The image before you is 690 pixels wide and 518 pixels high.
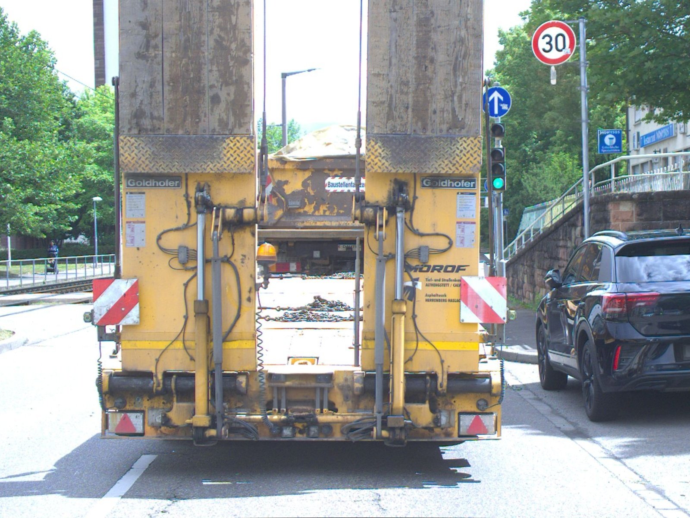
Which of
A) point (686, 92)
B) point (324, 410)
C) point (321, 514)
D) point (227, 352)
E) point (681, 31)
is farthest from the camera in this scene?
point (681, 31)

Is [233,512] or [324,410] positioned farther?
[324,410]

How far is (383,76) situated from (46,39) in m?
58.4

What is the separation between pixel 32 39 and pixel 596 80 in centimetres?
4927

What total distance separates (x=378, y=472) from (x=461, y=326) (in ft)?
3.85

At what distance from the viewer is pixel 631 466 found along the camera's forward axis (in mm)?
10056

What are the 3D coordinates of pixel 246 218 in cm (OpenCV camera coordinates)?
(-60, -25, 901)

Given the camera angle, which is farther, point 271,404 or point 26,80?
point 26,80

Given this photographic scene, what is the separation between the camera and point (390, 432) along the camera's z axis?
894cm

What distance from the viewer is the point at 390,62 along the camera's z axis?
29.1 ft

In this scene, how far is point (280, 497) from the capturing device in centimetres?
891

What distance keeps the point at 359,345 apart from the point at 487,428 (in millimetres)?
1145

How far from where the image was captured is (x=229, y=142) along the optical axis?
889cm

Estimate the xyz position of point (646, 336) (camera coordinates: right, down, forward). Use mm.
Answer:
(2384, 609, 11675)

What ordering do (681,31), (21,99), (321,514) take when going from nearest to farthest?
(321,514)
(681,31)
(21,99)

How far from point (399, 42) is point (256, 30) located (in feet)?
2.84

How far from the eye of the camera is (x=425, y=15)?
29.1ft

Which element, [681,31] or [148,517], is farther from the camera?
[681,31]

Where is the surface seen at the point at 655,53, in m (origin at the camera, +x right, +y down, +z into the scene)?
(4.53, -2.98, 21.52)

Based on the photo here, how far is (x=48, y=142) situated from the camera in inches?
2517

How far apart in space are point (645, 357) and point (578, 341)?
60.1 inches

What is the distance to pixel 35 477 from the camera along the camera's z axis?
9.18 meters

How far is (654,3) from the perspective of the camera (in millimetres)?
21337
